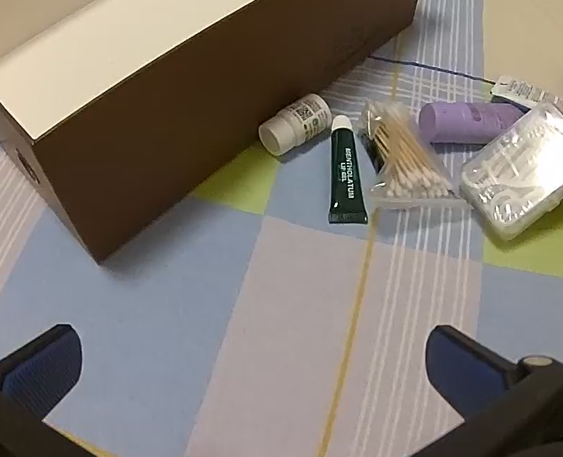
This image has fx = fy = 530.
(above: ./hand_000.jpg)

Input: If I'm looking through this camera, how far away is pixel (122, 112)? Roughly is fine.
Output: 10 inches
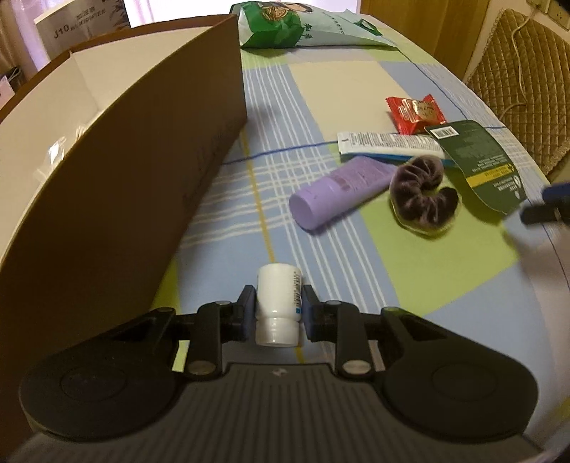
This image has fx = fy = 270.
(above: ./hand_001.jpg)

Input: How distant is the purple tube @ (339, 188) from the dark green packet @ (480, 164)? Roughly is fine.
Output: 6 inches
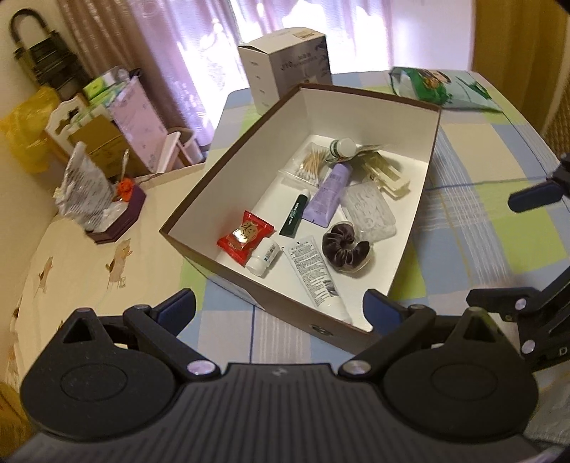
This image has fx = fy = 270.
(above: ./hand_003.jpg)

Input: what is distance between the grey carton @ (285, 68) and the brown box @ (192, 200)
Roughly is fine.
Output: 12 inches
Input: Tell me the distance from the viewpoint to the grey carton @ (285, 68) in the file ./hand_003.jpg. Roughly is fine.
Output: 16 inches
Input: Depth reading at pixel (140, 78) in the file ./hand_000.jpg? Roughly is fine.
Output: 10 inches
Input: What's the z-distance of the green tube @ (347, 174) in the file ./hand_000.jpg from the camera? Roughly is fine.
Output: 14 inches
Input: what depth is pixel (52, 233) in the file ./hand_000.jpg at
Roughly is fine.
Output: 13 inches
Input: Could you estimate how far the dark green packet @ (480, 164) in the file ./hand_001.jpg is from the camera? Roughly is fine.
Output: 8 inches
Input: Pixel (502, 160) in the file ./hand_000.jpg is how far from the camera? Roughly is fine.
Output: 13 inches
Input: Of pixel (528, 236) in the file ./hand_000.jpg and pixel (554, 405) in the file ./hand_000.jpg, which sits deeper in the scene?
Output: pixel (528, 236) in the file ./hand_000.jpg
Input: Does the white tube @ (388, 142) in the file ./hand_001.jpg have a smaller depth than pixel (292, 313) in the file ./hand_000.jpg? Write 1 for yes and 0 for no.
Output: 1
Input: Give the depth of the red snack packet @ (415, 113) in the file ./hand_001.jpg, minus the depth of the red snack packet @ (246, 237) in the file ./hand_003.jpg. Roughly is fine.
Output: -5 inches
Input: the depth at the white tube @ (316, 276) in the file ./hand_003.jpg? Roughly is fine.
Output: 12 inches
